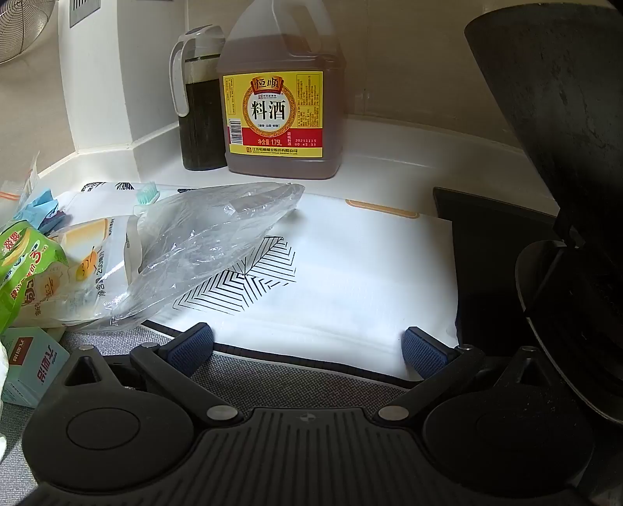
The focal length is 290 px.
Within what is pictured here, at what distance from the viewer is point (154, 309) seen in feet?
0.430

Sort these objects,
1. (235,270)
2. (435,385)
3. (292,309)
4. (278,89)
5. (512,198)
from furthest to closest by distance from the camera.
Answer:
(512,198) > (278,89) > (235,270) > (292,309) > (435,385)

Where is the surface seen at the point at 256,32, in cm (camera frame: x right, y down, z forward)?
(-5.3, -23.1, 22.8)

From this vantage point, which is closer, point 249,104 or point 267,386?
point 267,386

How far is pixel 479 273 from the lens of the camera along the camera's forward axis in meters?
0.177

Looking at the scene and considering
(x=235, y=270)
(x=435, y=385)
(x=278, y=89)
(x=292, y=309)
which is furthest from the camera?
(x=278, y=89)

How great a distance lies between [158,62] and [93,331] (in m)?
0.361

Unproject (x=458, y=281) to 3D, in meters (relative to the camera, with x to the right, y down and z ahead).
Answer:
(0.095, 0.015, 0.169)

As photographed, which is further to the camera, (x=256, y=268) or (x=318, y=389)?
(x=256, y=268)

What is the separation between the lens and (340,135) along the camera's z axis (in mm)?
292

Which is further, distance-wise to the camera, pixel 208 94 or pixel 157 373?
pixel 208 94

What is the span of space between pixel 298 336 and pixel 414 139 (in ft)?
1.019

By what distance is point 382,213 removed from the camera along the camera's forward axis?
8.14 inches

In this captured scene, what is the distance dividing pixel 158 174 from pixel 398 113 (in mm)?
329

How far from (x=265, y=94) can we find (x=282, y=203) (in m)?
0.160

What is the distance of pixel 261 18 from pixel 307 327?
0.296 m

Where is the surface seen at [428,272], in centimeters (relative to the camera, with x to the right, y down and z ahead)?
(7.2, 0.8, 16.5)

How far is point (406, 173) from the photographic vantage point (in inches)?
13.06

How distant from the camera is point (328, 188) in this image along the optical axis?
0.291 m

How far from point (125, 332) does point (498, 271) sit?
0.779 feet

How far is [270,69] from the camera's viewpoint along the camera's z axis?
0.242 m

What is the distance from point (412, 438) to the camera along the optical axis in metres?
0.049

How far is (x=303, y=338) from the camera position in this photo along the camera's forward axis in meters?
0.134
